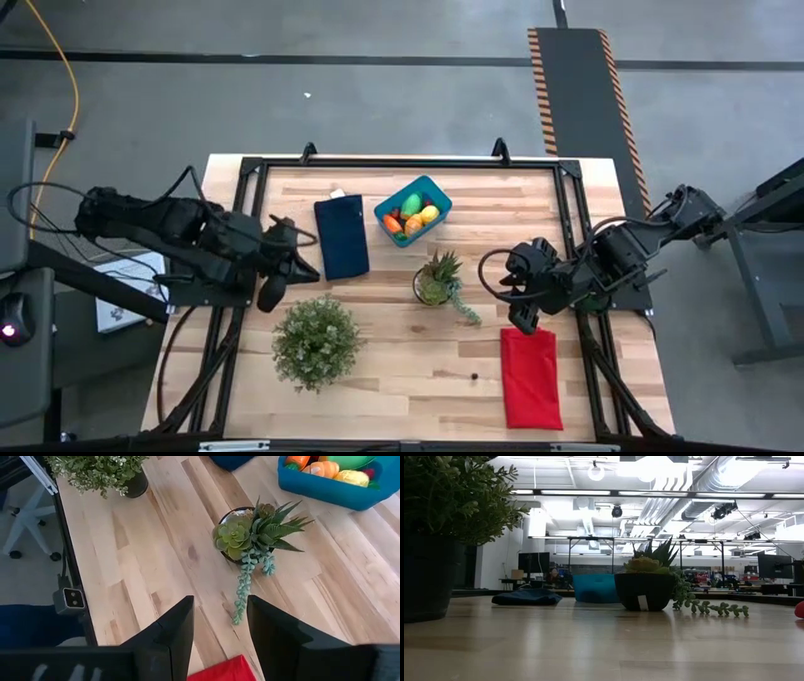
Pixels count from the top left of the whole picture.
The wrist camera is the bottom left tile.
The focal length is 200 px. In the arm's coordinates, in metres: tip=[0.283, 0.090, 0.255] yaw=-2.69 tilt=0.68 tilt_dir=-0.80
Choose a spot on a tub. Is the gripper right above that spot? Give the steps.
Tub: pixel (325, 492)
Where the gripper would land: (246, 620)
Offset right in the image ≈ 0.150 m
Offset up in the image ≈ 0.220 m
Image right, in the arm's axes = (cos(yaw), sin(yaw)) = (cos(-2.69), sin(-2.69)) = (-0.900, -0.436)
Image up, in the arm's axes = (-sin(yaw), cos(yaw)) = (0.436, -0.900)
Move = offset right × image right + offset up × image up = 0.150 × (-0.900, -0.436) + 0.220 × (0.436, -0.900) = (-0.039, -0.263) m
New position = tip + move = (0.283, 0.090) + (-0.039, -0.263) = (0.244, -0.173) m
Length of the move = √((-0.039)² + (-0.263)²) = 0.266 m
Lined up (within 0.02 m)? 0.266 ≥ 0.02, so no
